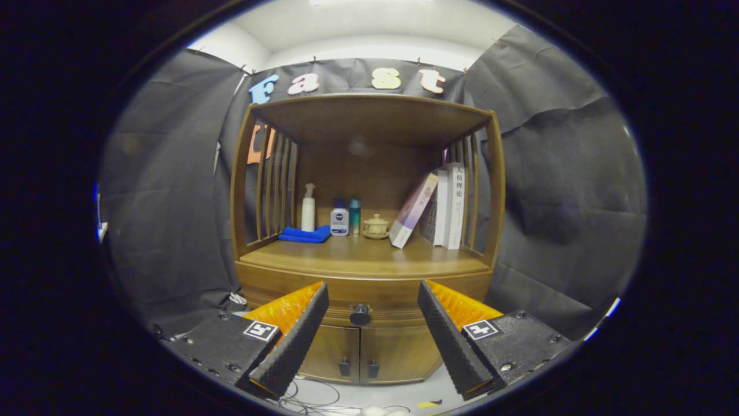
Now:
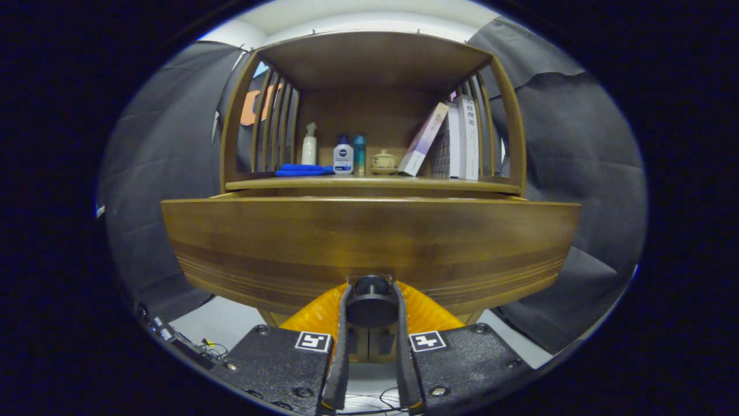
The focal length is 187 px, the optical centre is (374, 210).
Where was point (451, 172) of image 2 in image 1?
[436, 242]
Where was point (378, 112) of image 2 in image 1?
[373, 172]
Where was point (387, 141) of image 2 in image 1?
[380, 202]
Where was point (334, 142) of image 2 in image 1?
[331, 204]
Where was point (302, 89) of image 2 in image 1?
[300, 141]
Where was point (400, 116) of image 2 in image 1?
[394, 175]
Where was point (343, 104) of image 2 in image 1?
[340, 162]
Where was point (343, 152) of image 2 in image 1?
[339, 216]
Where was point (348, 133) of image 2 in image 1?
[344, 196]
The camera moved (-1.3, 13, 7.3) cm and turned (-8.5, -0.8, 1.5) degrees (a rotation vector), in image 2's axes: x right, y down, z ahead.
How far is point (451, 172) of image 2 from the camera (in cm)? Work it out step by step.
Match in image 1: (436, 242)
Lens distortion: too large to triangulate
Estimated depth ≈ 43.5 cm
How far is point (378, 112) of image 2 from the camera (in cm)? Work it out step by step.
Match in image 1: (373, 172)
Lens distortion: too large to triangulate
Estimated depth ≈ 54.0 cm
